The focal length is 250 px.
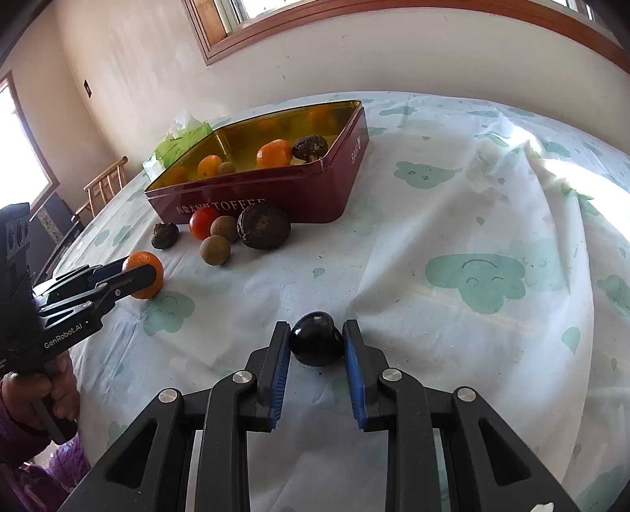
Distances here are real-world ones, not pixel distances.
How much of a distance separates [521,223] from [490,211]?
2.8 cm

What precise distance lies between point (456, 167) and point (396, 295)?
0.500ft

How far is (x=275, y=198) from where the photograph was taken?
187 millimetres

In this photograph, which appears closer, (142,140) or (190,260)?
(190,260)

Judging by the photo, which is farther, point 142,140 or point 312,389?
point 142,140

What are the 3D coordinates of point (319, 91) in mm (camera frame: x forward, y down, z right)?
(632, -494, 11)

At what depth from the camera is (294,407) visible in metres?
0.104

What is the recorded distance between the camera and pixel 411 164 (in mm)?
221

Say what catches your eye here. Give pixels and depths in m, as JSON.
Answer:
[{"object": "dark plum", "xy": [315, 344], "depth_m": 0.106}]

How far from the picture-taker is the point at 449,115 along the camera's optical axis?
304 millimetres

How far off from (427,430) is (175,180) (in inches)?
14.05

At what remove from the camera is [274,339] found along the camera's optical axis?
102 millimetres

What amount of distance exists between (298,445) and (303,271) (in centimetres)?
10.4

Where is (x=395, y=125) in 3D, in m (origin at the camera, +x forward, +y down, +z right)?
(0.298, -0.181, 0.110)

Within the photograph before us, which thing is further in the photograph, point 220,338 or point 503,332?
point 220,338

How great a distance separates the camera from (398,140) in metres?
0.263

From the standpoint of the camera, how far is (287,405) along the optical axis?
10.5cm

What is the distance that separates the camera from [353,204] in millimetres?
198
